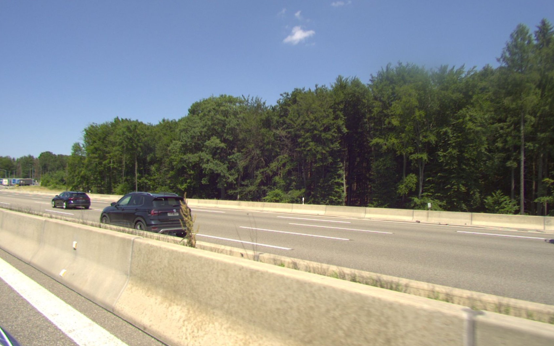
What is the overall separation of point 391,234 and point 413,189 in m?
41.2

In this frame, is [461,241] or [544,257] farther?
[461,241]

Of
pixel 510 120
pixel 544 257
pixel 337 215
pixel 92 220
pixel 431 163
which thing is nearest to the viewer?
pixel 544 257

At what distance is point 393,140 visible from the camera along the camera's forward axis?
149 feet

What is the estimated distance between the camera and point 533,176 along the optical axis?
5664 cm

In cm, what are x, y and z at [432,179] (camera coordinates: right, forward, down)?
(2296, 4931, 98)

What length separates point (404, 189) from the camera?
47560mm

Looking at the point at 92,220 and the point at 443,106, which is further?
the point at 443,106

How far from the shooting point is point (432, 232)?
16.0 meters

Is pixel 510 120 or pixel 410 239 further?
pixel 510 120

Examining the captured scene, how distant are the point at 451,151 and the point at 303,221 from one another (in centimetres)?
3384

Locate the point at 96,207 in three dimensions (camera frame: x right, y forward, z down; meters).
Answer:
(-13.85, 24.80, 2.60)

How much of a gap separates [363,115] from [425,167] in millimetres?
13272

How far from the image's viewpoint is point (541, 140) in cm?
4551

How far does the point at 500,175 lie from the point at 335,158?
27701 millimetres

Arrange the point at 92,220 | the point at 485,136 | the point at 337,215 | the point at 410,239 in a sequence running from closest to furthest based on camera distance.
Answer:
the point at 410,239 < the point at 92,220 < the point at 337,215 < the point at 485,136

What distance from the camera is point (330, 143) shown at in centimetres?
6019

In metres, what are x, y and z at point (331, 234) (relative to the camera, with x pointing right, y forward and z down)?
(2.35, 14.13, 2.55)

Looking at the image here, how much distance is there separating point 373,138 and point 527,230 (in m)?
43.0

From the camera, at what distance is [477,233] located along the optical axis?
1615 centimetres

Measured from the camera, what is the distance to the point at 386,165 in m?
51.4

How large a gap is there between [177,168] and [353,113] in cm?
4183

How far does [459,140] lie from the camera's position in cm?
4578
